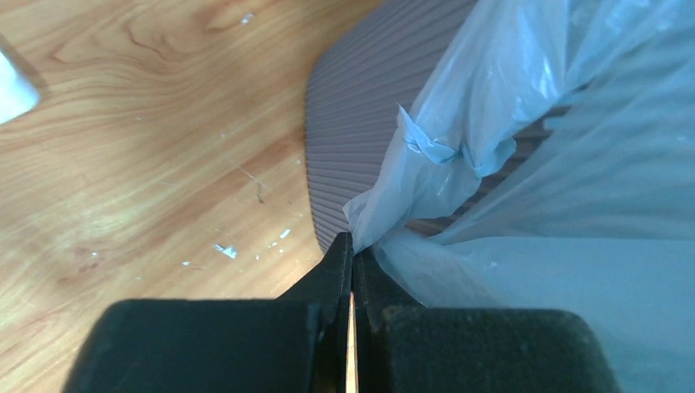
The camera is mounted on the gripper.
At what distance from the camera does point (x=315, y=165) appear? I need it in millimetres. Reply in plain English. The camera is separated from point (x=315, y=165) by 251 millimetres.
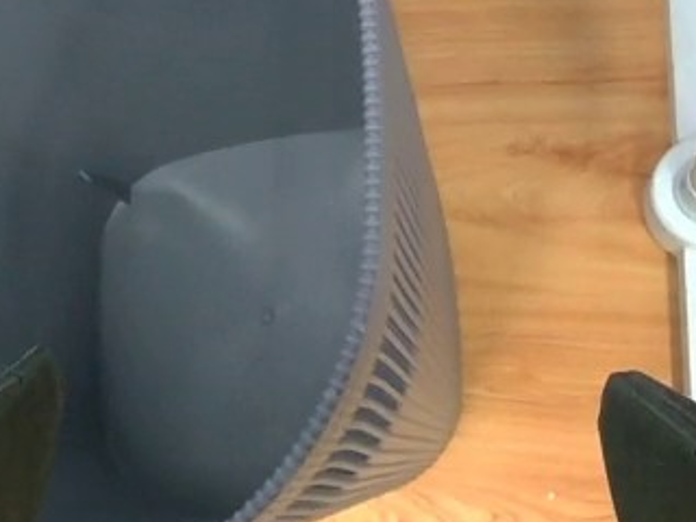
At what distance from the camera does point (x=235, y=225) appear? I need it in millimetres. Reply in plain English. The camera is separated from point (x=235, y=225) by 527 millimetres.
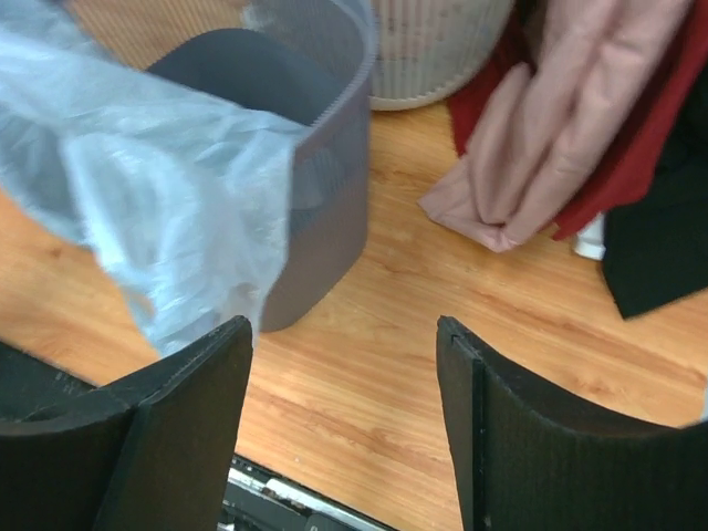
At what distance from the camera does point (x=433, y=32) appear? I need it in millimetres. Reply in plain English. The camera is separated from point (x=433, y=32) by 477 millimetres.
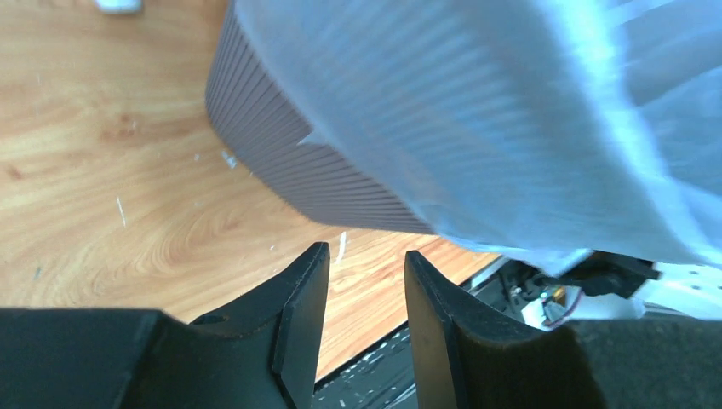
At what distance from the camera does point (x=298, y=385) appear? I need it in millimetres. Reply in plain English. The camera is separated from point (x=298, y=385) by 90 millimetres.
